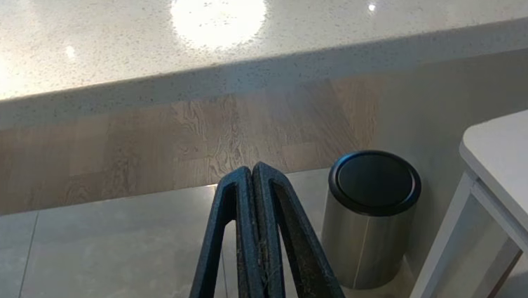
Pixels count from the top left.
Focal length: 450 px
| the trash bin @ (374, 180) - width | 8 inches |
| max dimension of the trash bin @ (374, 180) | 14 inches |
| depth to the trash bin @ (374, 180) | 41 inches |
